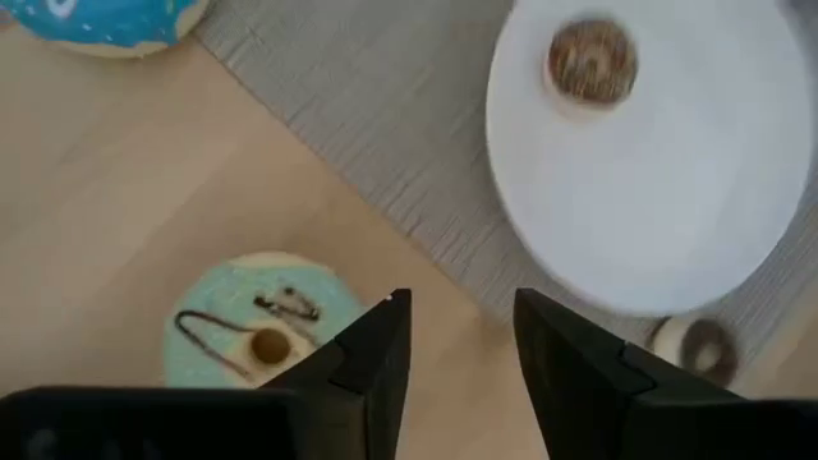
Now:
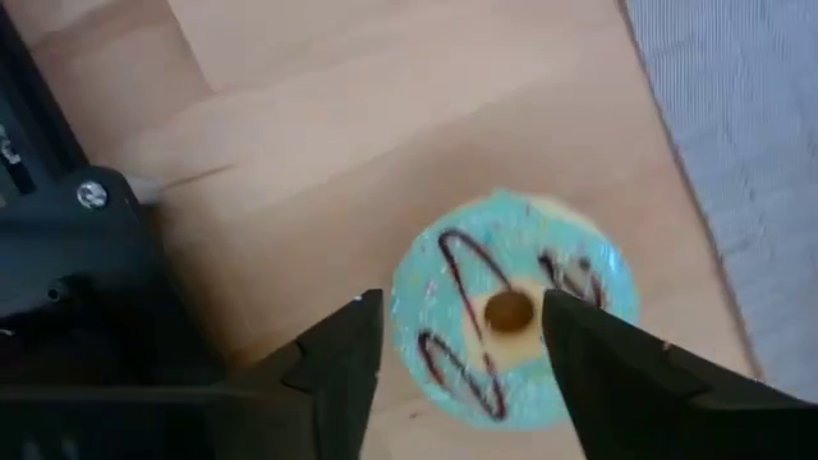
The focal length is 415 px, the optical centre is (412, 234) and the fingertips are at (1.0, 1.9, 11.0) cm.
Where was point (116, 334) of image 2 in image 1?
out of view
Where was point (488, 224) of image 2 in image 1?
[206, 294]
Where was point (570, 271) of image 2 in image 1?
[280, 301]
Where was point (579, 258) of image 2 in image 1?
[283, 288]
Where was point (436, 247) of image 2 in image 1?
[175, 329]
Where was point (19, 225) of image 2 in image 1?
out of view
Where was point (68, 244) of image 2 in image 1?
out of view
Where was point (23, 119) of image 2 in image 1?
out of view
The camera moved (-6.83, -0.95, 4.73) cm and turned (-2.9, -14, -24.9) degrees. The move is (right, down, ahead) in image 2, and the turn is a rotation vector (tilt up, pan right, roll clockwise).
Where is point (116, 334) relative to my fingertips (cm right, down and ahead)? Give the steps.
Same point in image 1: out of view, so can't triangulate
Estimated depth ~ 14.8 cm
Right of the camera = (x - centre x) * depth / focal length = (116 - 412) * 14.8 / 415 = -10.6 cm
Down from the camera = (y - centre y) * depth / focal length = (334 - 234) * 14.8 / 415 = 3.6 cm
Offset = (right, down, depth) - fingertips = (-10.6, 3.6, 14.8) - (1.0, 1.9, 11.0) = (-11.6, 1.7, 3.8) cm
Would closing now pinch that exact spot? no
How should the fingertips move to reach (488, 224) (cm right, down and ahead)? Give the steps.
Same point in image 1: (206, 294)
Lens distortion: small
Without the rotation = (206, 294) rotated by (2.9, 14, 24.9) degrees = (317, 205)
Shift in x = 317 - 488 = -171 px
Pixels from centre = 317 - 412 = -95 px
Depth = (focal length * move right - pixels from centre * move ahead) / shift = (415 * (-6.83) - (-95) * 4.73) / (-171) = (-2834.45 - (-449.35)) / (-171) = -2385.1 / (-171) = 13.9 cm
Right of the camera = (x - centre x) * depth / focal length = (488 - 412) * 13.9 / 415 = 2.5 cm
Down from the camera = (y - centre y) * depth / focal length = (224 - 234) * 13.9 / 415 = -0.3 cm
Offset = (right, down, depth) - fingertips = (2.5, -0.3, 13.9) - (1.0, 1.9, 11.0) = (1.5, -2.2, 2.9) cm
Would closing now pinch that exact spot? no
